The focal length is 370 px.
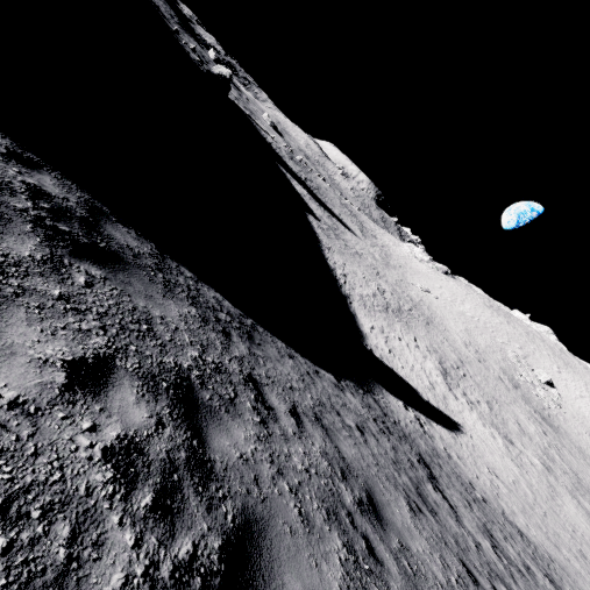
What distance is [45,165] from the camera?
590 cm

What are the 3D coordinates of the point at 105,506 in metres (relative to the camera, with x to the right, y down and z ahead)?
(-1.17, 1.31, 2.20)

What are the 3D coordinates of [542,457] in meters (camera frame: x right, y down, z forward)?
(20.34, 13.46, 30.82)

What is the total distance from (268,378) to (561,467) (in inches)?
1418

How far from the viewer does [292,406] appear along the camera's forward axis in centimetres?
684

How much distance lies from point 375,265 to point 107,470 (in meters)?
57.8

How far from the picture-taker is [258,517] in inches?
131

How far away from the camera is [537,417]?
1677 inches

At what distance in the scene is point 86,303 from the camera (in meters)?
3.81

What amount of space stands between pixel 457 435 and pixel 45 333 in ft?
85.4

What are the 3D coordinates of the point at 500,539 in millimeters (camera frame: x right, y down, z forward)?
(6842, 8156, 12303)

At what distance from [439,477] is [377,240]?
227 feet

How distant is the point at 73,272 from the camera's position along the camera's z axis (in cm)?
409

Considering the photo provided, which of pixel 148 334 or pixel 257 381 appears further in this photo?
pixel 257 381

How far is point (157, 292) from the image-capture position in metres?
5.73

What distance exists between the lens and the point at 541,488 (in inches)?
984

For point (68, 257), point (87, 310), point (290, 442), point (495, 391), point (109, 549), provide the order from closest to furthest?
point (109, 549) → point (87, 310) → point (68, 257) → point (290, 442) → point (495, 391)

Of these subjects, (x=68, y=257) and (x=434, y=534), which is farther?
(x=434, y=534)

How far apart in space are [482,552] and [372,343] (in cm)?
1983

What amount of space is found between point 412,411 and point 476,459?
4.79 meters

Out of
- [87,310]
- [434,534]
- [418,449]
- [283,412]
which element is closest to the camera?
[87,310]

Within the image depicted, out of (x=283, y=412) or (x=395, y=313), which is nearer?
(x=283, y=412)

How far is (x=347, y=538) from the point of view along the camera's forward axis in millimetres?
4415
